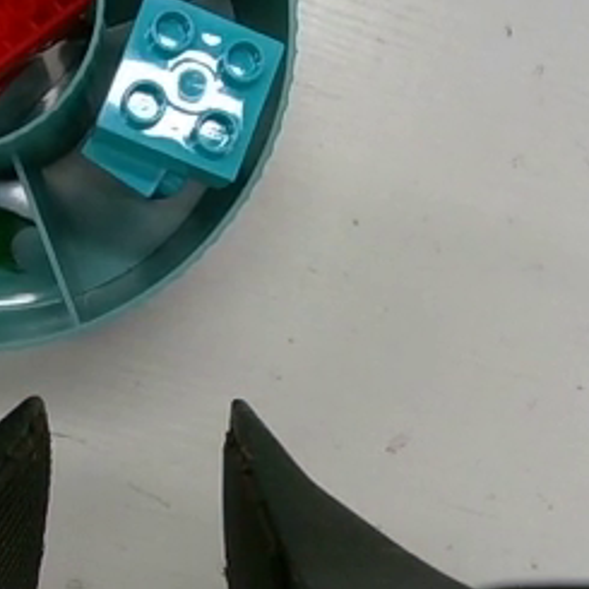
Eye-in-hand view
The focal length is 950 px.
Q1. Suppose someone pokes the blue brick at (x=198, y=75) so it slides right in the picture; does it go away from the centre or toward the centre of the frame?
1. away from the centre 2. toward the centre
A1. 2

Q2. The blue brick at (x=198, y=75) lands on which side, right or left, if the image is flipped side-to-side?
1. right 2. left
A2. 1

